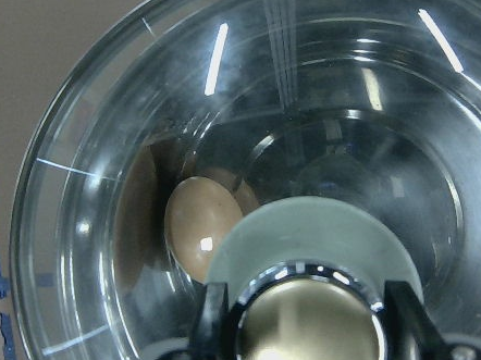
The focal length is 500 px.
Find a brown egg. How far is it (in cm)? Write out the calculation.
Position in the image: (204, 210)
Edges: (175, 258), (219, 185)
Apparent span = √((219 − 175)² + (258 − 185)²) = 85 px
Physical span ≈ 4.6 cm
Distance from the camera = focal length × physical span / apparent span = 500 × 4.6 / 85 = 27.1 cm
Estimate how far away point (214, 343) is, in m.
0.12
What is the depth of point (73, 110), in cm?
20.4
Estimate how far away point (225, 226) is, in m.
0.27
